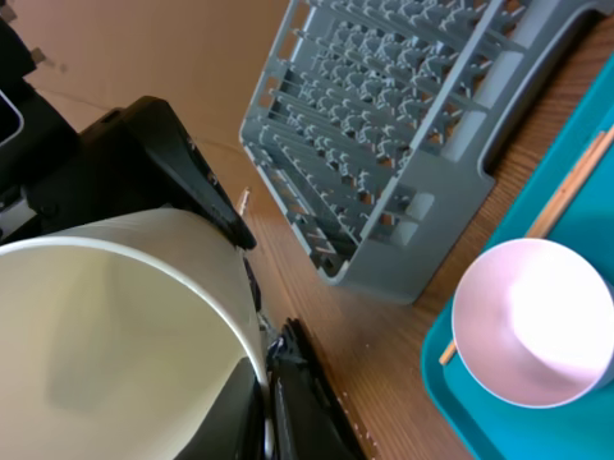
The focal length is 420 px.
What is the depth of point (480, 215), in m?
0.408
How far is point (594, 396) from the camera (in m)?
0.291
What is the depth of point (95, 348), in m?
0.123
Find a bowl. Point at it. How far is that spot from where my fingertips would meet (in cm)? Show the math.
Where the fingertips would meet: pixel (264, 380), depth ≈ 9.5 cm
Bowl: pixel (543, 327), depth ≈ 32.3 cm
Ahead = object depth − fingertip depth = 32.3 − 9.5 = 22.8 cm
Right of the fingertips ≈ 21.8 cm
Down from the fingertips ≈ 4.3 cm
Distance = √(ahead² + right² + down²) = √(22.8² + 21.8² + 4.3²) = 31.8 cm
